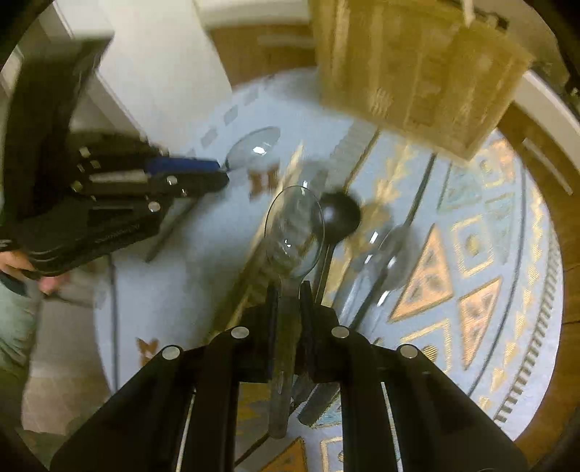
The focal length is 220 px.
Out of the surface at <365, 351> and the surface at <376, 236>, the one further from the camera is the surface at <376, 236>.
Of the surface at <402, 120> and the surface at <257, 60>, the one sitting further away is the surface at <257, 60>.
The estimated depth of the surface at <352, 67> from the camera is 5.7 inches.
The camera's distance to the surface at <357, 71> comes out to 5.7 inches.
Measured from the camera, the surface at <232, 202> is 7.6 inches away.
